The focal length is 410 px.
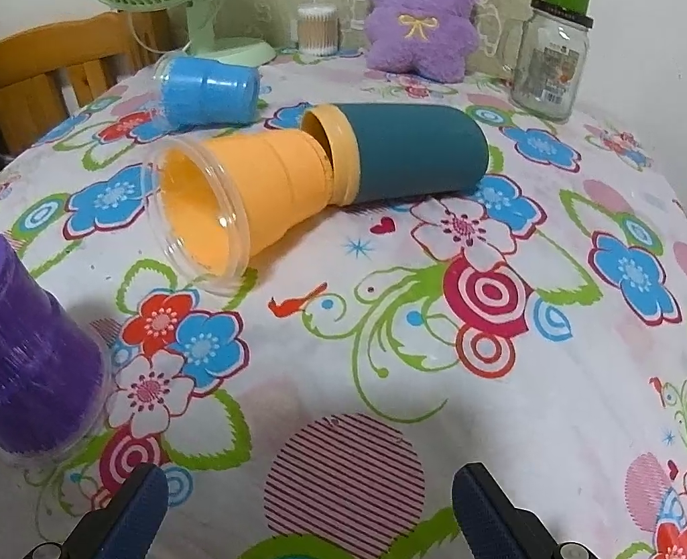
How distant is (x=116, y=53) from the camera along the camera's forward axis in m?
0.568

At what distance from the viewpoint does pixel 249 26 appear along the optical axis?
555 mm

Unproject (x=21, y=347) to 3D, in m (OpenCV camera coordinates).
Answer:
(-0.110, 0.018, 0.109)

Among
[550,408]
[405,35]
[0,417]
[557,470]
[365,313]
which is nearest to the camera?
[0,417]

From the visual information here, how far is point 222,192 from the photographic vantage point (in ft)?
0.509

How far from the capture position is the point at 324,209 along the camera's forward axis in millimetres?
249

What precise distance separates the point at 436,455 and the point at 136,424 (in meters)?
0.122

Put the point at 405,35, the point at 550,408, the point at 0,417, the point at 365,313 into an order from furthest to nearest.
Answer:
the point at 405,35 > the point at 365,313 > the point at 550,408 > the point at 0,417

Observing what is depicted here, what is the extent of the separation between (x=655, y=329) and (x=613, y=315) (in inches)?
1.38

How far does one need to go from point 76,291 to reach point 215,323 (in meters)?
0.093

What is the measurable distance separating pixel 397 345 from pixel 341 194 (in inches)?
3.68

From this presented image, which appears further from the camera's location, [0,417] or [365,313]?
[365,313]

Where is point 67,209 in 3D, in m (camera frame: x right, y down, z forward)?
(-0.204, -0.062, 0.258)

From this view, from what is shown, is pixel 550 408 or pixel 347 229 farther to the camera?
pixel 347 229

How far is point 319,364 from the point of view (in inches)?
6.76

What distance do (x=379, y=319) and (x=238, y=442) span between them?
8.5 centimetres

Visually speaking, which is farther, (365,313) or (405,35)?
(405,35)

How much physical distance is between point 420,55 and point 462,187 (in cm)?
27.9

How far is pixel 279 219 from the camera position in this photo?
0.191 m

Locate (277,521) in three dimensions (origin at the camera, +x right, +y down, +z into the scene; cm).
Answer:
(-2.2, 8.3, 12.4)

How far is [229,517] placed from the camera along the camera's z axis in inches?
4.85

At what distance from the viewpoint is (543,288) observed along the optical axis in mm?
213

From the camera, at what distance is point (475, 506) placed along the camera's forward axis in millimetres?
90
